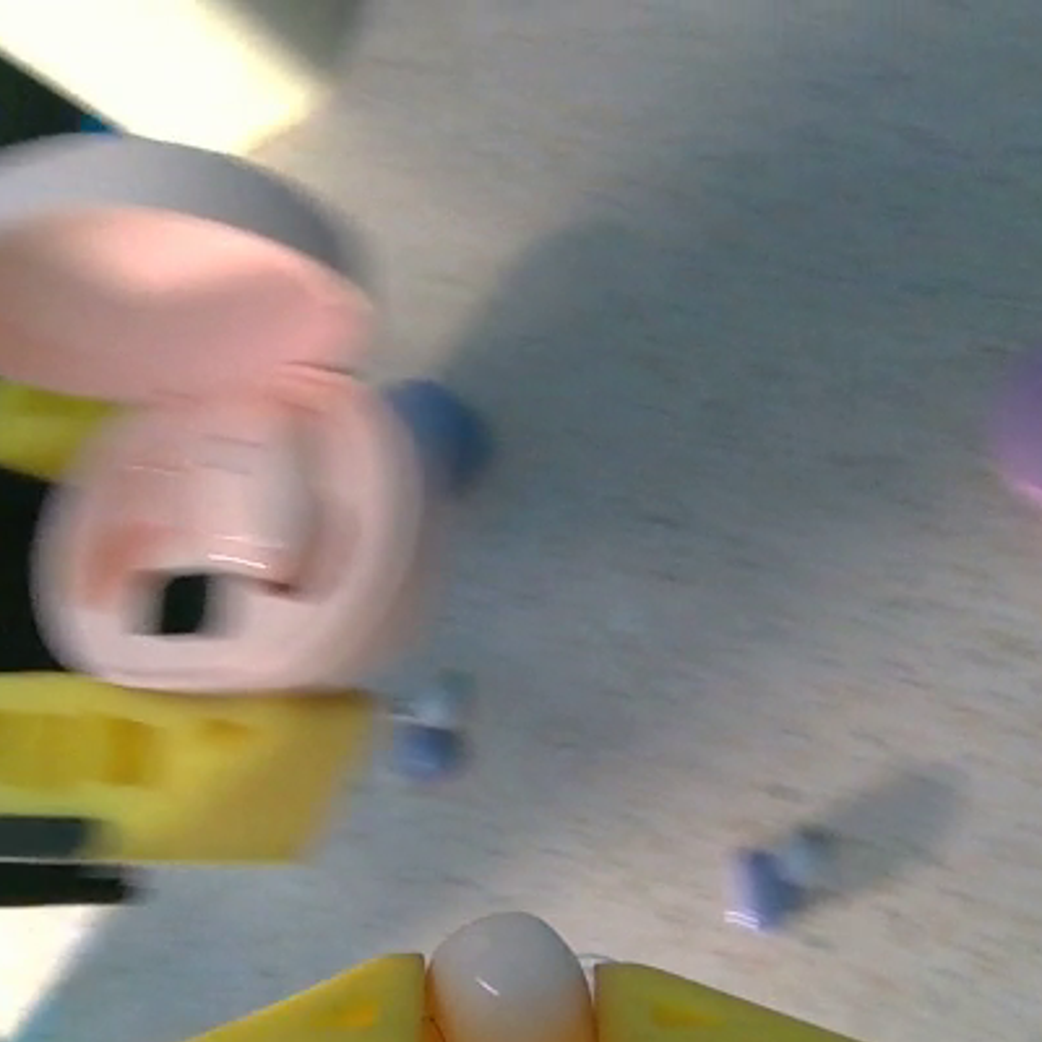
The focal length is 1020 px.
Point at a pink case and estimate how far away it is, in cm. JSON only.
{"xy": [160, 280], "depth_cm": 11.3}
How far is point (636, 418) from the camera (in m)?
0.33
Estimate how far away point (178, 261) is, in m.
0.11
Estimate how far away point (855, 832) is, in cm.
25.8
